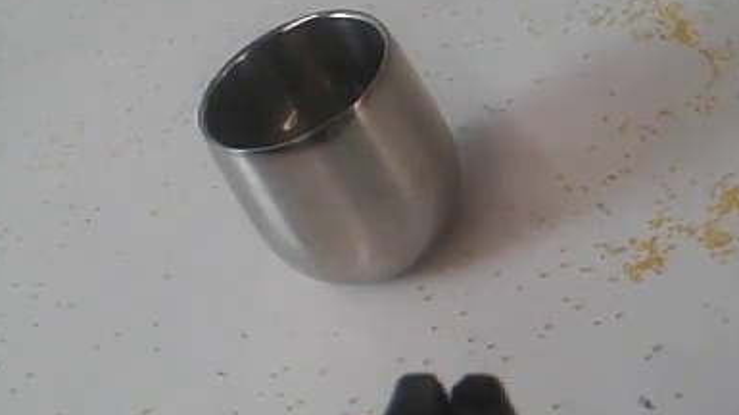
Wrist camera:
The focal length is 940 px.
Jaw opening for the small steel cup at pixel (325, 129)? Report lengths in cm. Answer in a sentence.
Side to side, the width of the small steel cup at pixel (325, 129) is about 7.0 cm.
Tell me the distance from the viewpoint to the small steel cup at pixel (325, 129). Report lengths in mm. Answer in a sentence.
The estimated depth of the small steel cup at pixel (325, 129) from the camera is 276 mm.
